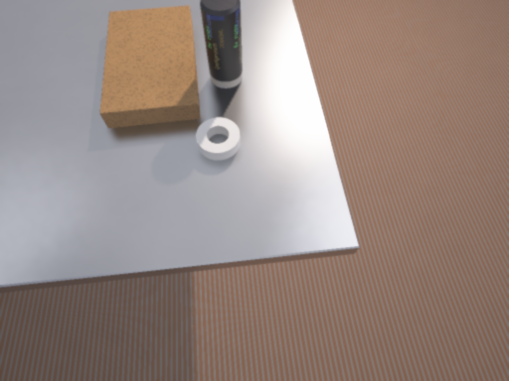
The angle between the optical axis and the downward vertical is 28°.
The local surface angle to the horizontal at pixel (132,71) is 0°.
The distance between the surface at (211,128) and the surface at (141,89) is 12.0 cm.
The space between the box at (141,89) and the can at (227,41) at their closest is 2.1 cm.
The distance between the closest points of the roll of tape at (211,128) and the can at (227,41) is 7.1 cm.
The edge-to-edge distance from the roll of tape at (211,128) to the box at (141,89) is 2.2 cm.
